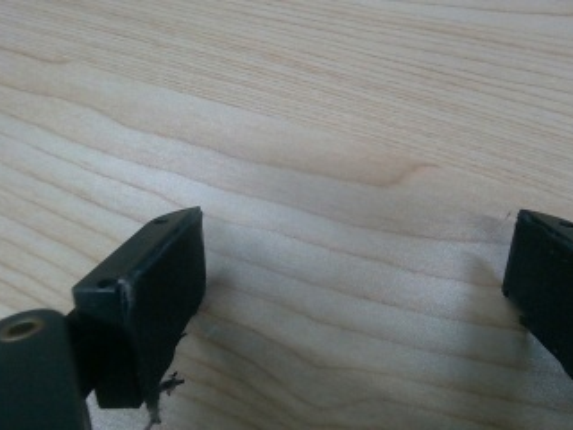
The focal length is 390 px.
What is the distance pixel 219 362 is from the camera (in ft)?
0.346

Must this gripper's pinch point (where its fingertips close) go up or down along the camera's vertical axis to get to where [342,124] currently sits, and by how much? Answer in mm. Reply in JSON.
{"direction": "up", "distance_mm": 39}

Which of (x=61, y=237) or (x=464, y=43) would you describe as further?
(x=464, y=43)

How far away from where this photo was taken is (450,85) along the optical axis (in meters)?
0.147

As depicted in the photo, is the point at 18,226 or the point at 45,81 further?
the point at 45,81

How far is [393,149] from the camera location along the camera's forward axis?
0.440ft

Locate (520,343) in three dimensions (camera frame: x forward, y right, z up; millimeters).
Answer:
(101, 64, -35)

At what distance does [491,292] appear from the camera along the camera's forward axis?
10.8 centimetres

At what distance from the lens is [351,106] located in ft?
0.475

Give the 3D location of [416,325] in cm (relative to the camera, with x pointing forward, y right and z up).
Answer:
(10.6, 3.6, -3.1)

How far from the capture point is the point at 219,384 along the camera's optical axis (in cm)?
10.3

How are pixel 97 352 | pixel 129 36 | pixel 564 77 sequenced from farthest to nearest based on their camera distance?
1. pixel 129 36
2. pixel 564 77
3. pixel 97 352

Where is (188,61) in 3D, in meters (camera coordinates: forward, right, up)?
(0.161, -0.039, 0.062)

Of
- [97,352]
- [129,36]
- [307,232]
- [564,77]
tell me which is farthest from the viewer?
[129,36]

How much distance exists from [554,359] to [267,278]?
82 mm

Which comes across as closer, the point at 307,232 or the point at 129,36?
the point at 307,232

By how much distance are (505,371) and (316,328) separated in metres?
0.052

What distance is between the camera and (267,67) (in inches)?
6.18

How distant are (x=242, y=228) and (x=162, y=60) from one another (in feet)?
0.282

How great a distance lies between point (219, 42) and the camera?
166 millimetres

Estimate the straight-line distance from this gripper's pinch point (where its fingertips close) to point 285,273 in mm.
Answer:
21

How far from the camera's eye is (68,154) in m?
0.142

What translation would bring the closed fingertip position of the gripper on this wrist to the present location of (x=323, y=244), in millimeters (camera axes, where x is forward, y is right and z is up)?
(8, -6, -3)

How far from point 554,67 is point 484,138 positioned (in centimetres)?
5.2

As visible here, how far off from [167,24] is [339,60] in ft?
0.255

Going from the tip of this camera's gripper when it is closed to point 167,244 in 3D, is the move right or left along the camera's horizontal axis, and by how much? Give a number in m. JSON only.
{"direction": "left", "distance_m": 0.040}

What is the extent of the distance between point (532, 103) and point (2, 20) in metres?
0.226
